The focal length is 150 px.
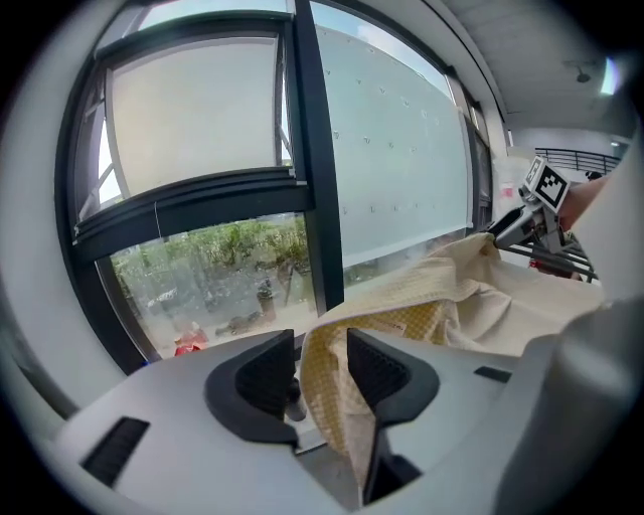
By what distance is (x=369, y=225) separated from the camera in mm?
646

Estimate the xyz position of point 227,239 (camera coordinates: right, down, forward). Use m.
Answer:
(-0.324, -0.060, 0.468)

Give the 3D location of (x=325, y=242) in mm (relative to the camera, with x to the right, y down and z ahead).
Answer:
(10, -44, 454)

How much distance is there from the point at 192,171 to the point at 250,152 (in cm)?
20.8

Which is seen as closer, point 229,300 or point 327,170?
point 327,170

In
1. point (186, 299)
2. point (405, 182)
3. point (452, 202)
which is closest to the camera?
point (186, 299)

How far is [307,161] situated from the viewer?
0.381m

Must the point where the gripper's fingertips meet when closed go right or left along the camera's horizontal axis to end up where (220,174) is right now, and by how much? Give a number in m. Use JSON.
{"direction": "left", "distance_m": 0.266}

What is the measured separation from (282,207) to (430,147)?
3.254ft

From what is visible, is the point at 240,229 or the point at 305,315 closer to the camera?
the point at 240,229

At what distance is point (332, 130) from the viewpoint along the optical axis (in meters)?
0.468

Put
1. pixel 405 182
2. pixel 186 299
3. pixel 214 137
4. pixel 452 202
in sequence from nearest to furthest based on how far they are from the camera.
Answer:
pixel 214 137 → pixel 186 299 → pixel 405 182 → pixel 452 202

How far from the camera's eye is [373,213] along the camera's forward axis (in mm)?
638

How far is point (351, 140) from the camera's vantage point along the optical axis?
1.661 feet

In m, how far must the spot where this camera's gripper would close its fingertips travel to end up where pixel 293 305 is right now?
0.544

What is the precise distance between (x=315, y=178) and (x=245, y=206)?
8.15 inches

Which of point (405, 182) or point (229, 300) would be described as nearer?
point (229, 300)

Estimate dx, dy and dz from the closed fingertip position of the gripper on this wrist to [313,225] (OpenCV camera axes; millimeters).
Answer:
(-34, -147, 333)

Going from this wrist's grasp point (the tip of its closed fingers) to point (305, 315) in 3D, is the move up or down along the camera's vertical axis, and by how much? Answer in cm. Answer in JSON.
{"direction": "down", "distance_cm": 20.7}

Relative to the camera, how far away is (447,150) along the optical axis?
77.8 centimetres

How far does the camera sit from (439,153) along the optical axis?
74.2 centimetres

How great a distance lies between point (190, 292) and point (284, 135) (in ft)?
2.097

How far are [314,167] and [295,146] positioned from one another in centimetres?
8.4

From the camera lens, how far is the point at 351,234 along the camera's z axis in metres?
0.620

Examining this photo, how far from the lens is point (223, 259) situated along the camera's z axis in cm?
48.1

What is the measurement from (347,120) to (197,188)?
0.585 meters

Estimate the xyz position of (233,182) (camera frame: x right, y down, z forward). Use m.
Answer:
(-0.225, -0.191, 0.331)
